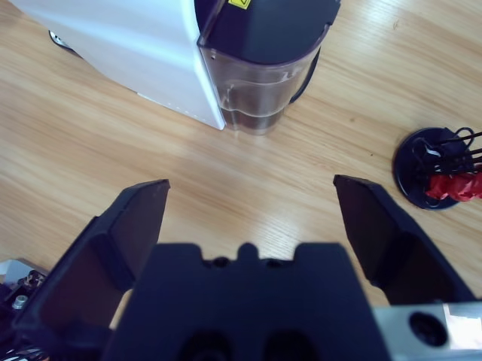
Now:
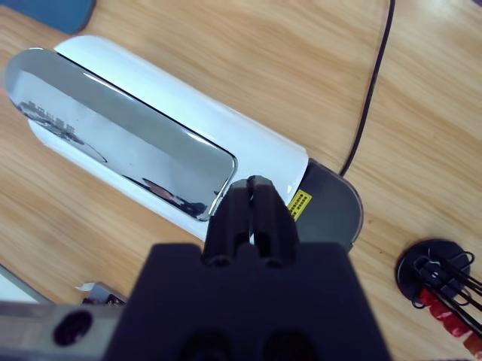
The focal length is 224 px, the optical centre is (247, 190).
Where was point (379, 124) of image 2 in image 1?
[339, 16]
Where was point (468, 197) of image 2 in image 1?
[445, 81]
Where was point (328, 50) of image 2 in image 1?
out of view
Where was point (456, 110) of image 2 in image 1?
out of view
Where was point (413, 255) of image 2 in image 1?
[408, 147]
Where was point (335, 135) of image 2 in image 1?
hidden
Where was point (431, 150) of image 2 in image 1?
[396, 36]
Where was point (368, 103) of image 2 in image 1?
out of view
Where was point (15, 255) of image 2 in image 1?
out of view
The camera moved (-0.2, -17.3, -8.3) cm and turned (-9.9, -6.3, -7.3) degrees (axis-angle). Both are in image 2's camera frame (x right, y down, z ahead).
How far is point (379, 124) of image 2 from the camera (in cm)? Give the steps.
In image 1: (339, 16)
Lens distortion: small
Without the rotation = (339, 16) rotated by (9.9, 6.3, 7.3) degrees = (419, -53)
Disparity in y = -53 - 124 = -177 px
Pixels from centre = -53 - 190 = -243 px
Depth = (focal length * move down - pixels from centre * move ahead) / disparity = (224 * (-17.3) - (-243) * (-8.3)) / (-177) = (-3875.2 - 2016.9) / (-177) = -5892.1 / (-177) = 33.3 cm
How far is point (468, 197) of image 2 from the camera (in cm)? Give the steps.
In image 1: (445, 81)
Lens distortion: too large to triangulate
Estimated depth ~ 32.8 cm
